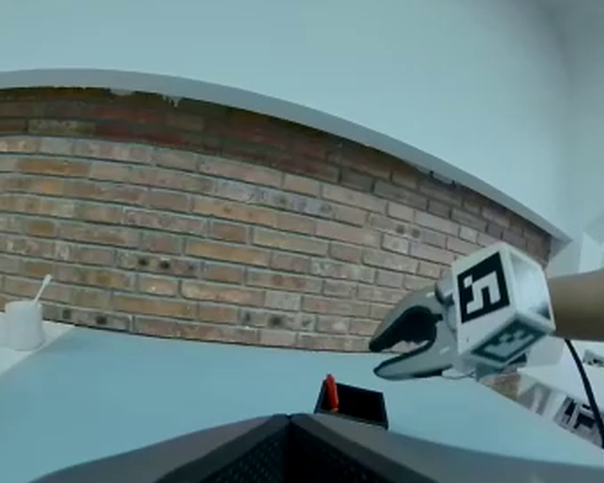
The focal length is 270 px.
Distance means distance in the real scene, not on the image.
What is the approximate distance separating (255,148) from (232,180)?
0.11m

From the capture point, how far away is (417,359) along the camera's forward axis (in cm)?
26.4

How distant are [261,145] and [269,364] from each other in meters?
0.59

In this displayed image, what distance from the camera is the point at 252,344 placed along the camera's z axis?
28.31 inches

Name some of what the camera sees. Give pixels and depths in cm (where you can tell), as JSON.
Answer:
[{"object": "white cup", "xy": [24, 325]}, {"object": "holder", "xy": [360, 410], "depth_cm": 32.7}]

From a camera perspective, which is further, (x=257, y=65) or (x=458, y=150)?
(x=458, y=150)

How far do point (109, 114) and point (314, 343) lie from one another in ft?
2.90

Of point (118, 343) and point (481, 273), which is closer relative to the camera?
point (481, 273)

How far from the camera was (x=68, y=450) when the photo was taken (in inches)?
7.90

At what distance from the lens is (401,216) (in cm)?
86.9

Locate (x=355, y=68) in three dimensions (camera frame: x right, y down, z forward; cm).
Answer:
(14.9, -46.7, 67.1)

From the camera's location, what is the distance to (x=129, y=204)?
620 mm

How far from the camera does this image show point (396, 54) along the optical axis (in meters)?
0.71

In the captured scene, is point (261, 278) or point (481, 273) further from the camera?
point (261, 278)

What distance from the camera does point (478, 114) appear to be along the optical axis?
0.82m

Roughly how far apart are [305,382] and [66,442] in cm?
47.3

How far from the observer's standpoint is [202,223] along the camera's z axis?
0.68 m

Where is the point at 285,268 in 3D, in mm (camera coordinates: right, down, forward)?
(-45, 75, 751)
